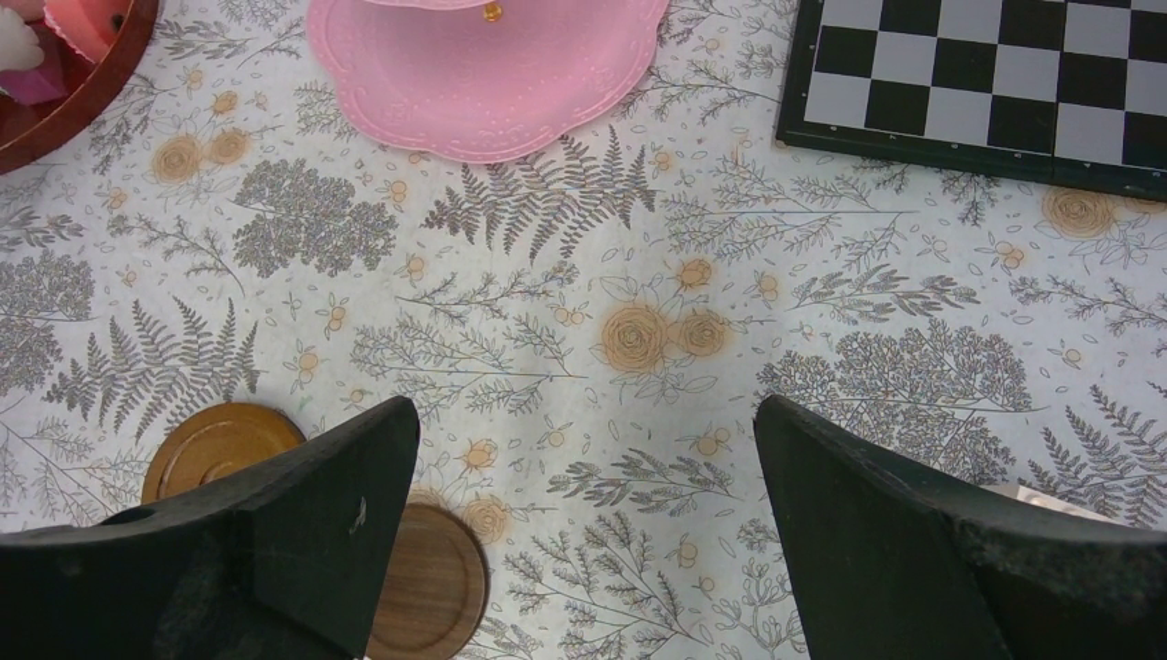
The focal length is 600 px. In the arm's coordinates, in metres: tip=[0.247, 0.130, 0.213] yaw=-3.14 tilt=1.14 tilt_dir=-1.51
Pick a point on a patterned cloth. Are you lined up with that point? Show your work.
Patterned cloth: at (585, 292)
Where the gripper would land if lowered vertically: (634, 457)
Error right in the picture: about -0.028 m
Error up in the picture: about 0.104 m
Picture right, in the arm's axes = (cos(yaw), sin(yaw)) = (cos(-3.14), sin(-3.14)) = (-1.000, -0.002)
Picture up, in the arm's axes = (-sin(yaw), cos(yaw)) = (0.002, -1.000)
Move = error right * picture right + error up * picture up = -0.028 * (-1.000, -0.002) + 0.104 * (0.002, -1.000) = (0.028, -0.104) m
Target = tip + move = (0.247, 0.130) + (0.028, -0.104) = (0.275, 0.026) m
Length of the move = sqrt(0.028^2 + (-0.104)^2) = 0.108 m
Lined up (within 0.02 m)? 0.108 >= 0.02, so no
